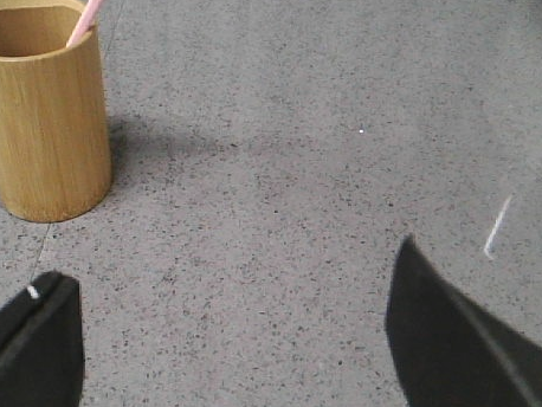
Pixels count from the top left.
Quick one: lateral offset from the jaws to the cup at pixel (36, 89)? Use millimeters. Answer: left: 107
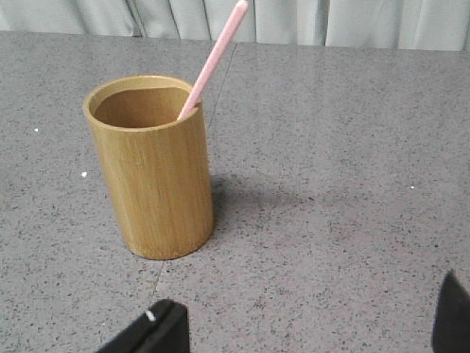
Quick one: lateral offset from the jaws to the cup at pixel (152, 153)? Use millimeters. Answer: left: 107
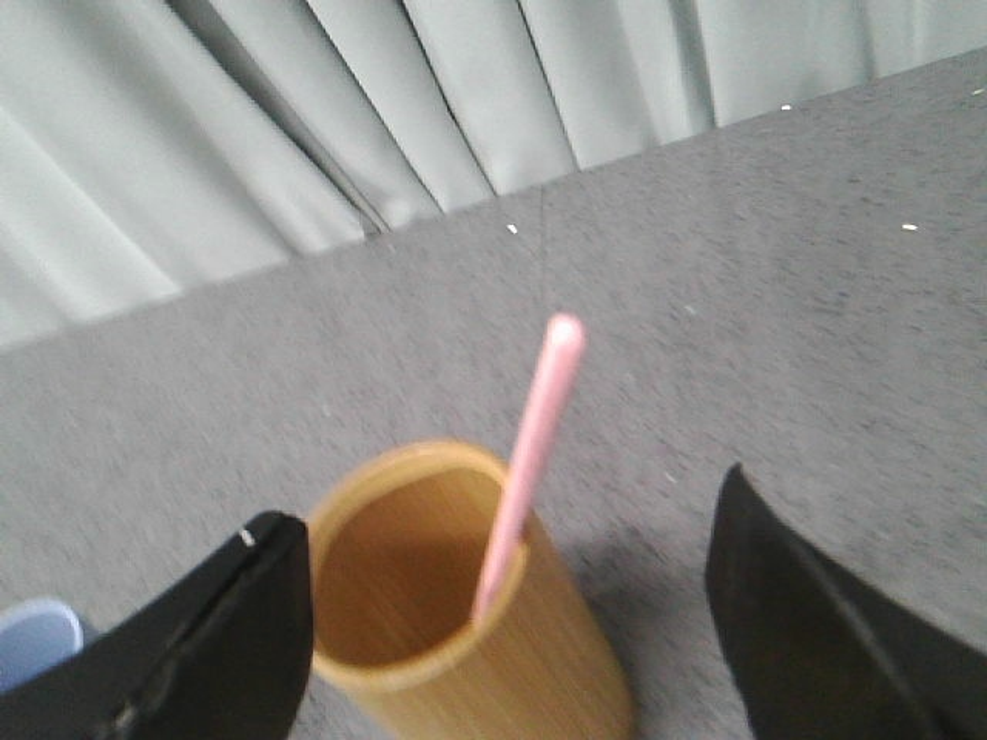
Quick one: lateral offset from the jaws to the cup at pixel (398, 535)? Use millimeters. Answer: left: 37
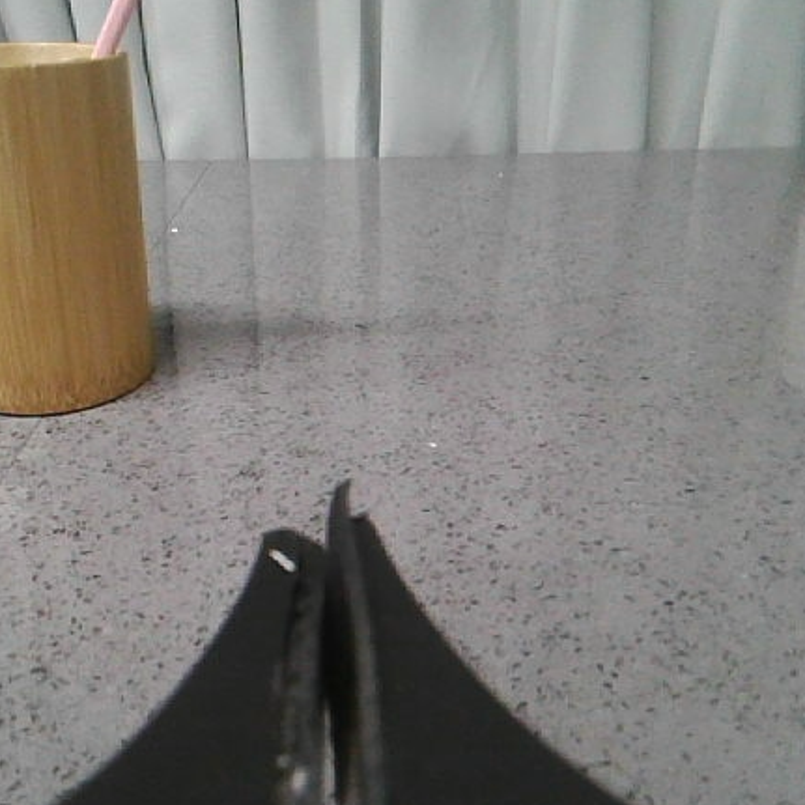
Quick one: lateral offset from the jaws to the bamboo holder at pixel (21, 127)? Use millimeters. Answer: left: 101
